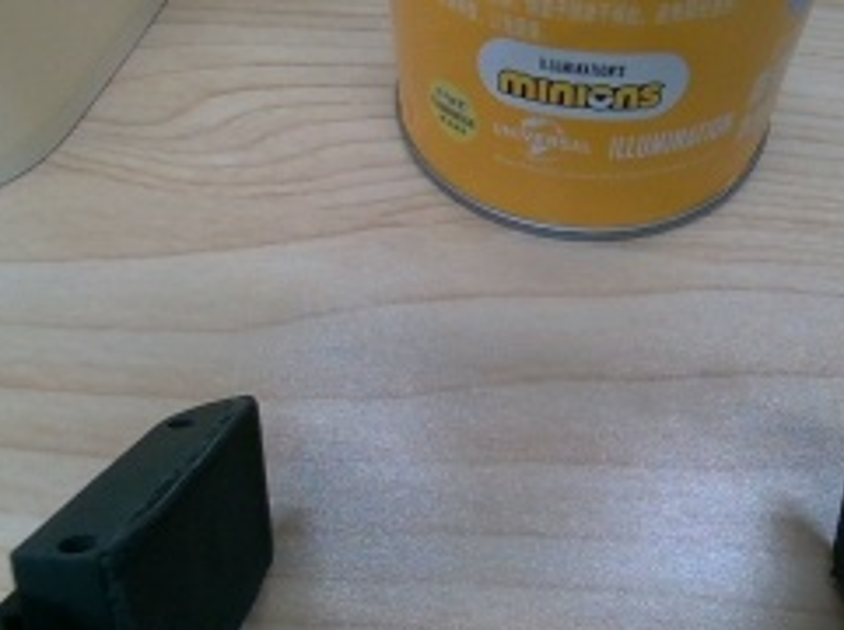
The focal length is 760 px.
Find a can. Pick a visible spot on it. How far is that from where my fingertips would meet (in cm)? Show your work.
Where the fingertips would meet: at (552, 463), depth ≈ 11.2 cm
Can: at (583, 106), depth ≈ 10.4 cm
Ahead = object depth - fingertip depth = 10.4 - 11.2 = -0.8 cm
Right of the fingertips ≈ 0.4 cm
Down from the fingertips ≈ -4.9 cm
Straight-line distance = √(ahead² + right² + down²) = √((-0.8)² + 0.4² + (-4.9)²) = 5.0 cm
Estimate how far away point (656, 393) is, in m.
0.114
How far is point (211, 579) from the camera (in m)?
0.075
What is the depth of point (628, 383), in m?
0.115
